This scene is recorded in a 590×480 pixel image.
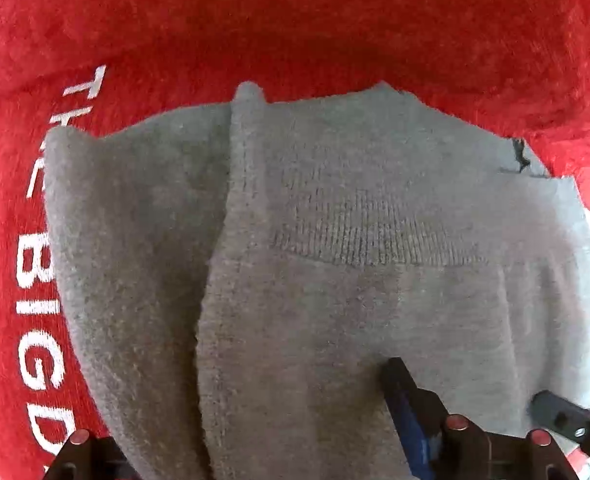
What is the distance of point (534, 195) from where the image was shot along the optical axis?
0.180 m

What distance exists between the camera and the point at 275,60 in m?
0.158

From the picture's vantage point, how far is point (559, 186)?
195 mm

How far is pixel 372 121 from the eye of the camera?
0.493 ft

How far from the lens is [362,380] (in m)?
0.109

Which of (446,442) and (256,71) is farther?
(256,71)

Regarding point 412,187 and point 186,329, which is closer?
point 186,329

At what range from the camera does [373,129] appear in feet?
0.488

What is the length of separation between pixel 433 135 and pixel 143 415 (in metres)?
0.193

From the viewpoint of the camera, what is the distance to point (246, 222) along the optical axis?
106 millimetres

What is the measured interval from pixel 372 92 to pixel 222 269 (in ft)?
0.445

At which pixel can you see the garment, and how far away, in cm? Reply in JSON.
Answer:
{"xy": [308, 319], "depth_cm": 11.0}

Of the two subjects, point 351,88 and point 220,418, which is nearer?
point 220,418

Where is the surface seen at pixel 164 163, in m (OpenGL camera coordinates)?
(-0.055, 0.034, -0.117)

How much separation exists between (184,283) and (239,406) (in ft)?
0.154

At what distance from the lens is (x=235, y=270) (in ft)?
0.317

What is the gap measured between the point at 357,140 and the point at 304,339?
0.098 metres

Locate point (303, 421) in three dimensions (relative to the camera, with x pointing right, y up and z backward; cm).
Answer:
(0.2, -6.5, -9.5)
